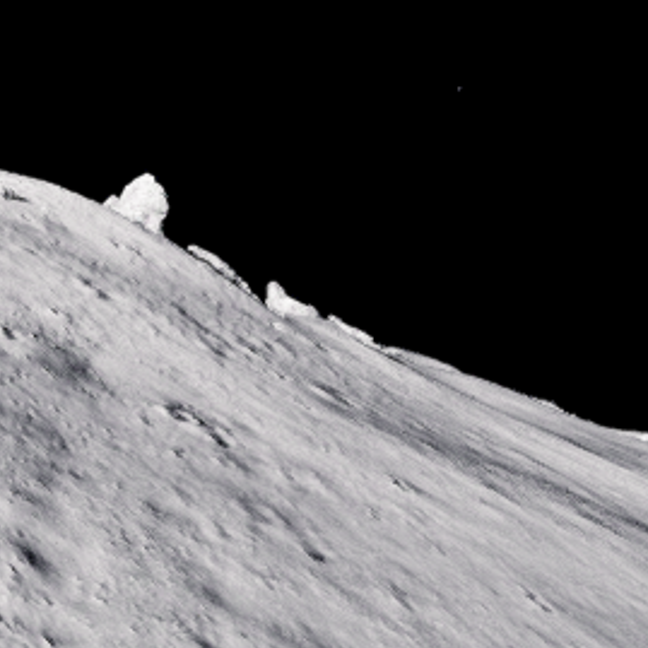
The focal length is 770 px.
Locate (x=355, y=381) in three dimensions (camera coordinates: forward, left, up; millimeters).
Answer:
(34171, -1039, -2298)

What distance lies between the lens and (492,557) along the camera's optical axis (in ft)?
58.3

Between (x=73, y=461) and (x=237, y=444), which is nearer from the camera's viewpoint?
(x=73, y=461)

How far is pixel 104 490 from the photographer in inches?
487

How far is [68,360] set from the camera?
1795 centimetres

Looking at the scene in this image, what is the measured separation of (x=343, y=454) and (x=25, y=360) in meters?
8.41

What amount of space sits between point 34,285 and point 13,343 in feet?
22.7

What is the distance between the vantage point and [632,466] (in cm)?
4582

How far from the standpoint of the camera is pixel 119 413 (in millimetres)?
16032

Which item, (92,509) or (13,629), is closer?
(13,629)

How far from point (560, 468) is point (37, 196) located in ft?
91.3

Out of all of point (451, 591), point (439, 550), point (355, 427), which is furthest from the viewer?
point (355, 427)

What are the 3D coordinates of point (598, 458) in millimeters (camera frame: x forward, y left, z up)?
(42920, -12852, -6264)

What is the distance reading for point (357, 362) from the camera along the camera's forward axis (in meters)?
40.6

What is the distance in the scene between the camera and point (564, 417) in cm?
6017

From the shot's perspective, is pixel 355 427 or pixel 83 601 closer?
pixel 83 601

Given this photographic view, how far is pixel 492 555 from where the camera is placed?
17.9 meters

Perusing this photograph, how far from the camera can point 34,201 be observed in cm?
3851

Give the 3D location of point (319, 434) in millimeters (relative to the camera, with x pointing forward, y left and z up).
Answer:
(21485, 304, -2854)

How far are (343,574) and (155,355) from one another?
1044 centimetres

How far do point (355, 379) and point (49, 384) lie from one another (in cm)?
2027

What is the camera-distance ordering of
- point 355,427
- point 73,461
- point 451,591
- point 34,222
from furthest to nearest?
point 34,222, point 355,427, point 451,591, point 73,461

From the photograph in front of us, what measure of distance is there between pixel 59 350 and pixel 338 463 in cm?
727
